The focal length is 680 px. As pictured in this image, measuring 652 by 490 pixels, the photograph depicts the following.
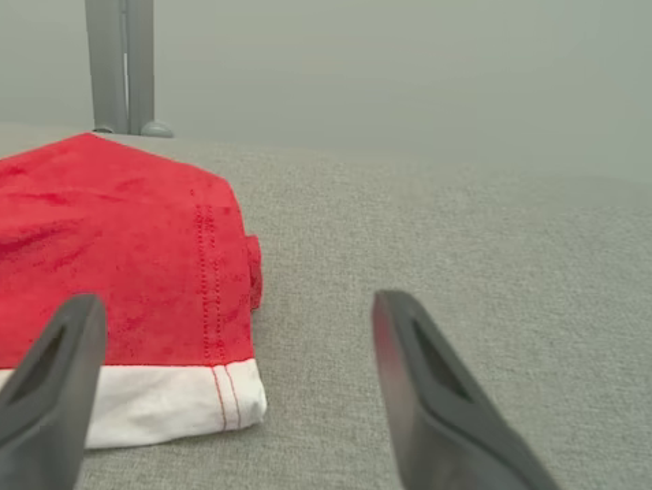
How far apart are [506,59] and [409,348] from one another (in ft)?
2.106

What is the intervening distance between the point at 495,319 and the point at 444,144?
434 mm

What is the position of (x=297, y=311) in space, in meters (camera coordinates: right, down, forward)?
(-0.013, 0.030, 0.303)

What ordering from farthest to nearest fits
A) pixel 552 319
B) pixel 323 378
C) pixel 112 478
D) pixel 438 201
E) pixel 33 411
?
pixel 438 201
pixel 552 319
pixel 323 378
pixel 112 478
pixel 33 411

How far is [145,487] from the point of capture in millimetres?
218

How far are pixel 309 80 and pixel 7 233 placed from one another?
0.494 m

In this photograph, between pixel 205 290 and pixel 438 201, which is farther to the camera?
pixel 438 201

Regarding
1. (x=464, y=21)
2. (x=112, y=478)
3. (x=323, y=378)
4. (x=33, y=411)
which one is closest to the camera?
(x=33, y=411)

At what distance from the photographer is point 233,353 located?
24.6cm

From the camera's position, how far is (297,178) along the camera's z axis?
0.410 metres

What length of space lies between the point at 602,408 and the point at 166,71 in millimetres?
532

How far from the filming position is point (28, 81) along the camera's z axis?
0.662m

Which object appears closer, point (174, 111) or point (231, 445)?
point (231, 445)

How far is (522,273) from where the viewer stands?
36.2 centimetres

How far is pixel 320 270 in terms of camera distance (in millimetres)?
333

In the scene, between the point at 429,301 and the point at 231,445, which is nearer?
the point at 231,445

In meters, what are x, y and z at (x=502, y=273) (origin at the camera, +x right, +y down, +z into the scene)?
(0.087, 0.014, 0.359)

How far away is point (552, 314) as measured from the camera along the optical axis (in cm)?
33.6

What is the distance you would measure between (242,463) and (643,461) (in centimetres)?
15.1

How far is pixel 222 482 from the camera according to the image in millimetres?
225

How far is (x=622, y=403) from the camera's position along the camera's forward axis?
0.294 meters

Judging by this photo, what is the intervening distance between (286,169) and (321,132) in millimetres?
309

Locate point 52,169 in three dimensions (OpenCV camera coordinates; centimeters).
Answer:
(-11.7, -3.3, 27.4)
